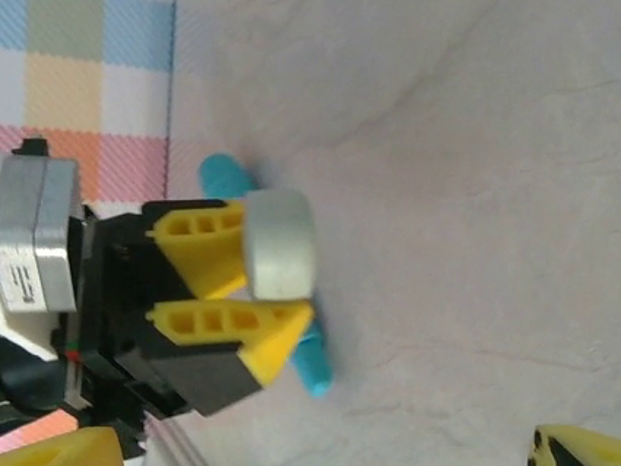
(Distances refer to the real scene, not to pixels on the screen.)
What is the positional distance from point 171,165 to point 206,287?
0.48 m

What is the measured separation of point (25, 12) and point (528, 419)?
687 mm

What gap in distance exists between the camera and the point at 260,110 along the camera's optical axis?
50.3cm

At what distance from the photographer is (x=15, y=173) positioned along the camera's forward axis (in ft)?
0.61

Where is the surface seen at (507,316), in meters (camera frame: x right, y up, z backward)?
(0.095, -0.040, -0.275)

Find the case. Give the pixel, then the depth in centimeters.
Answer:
(278, 241), 22.0 centimeters

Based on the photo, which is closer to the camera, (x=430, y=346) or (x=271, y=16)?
(x=430, y=346)

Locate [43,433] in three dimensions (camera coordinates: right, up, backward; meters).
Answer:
(-0.322, -0.241, -0.685)

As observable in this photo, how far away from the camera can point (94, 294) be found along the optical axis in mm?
230

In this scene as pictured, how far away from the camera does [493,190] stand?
0.28 m

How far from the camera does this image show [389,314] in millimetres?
353

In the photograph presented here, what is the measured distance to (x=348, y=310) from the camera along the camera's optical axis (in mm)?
391

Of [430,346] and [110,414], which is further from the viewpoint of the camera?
[430,346]

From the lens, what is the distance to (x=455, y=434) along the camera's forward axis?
12.01 inches

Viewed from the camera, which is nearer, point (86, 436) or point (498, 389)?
point (86, 436)

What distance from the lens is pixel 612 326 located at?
230 mm

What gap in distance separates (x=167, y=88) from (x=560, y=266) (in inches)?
24.96

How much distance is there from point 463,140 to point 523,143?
1.50 inches
